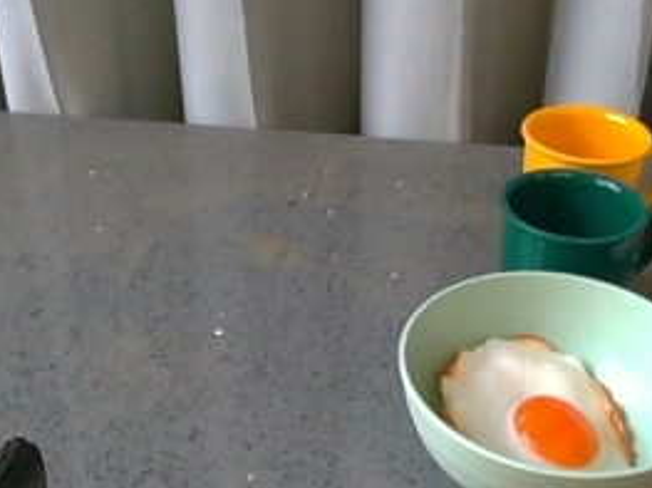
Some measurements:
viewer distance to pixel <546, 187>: 51.9 centimetres.
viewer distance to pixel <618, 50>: 64.1 centimetres.
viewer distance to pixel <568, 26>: 65.3 centimetres.
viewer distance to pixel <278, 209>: 62.2 centimetres.
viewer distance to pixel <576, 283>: 45.3 centimetres.
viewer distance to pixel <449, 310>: 44.4 centimetres.
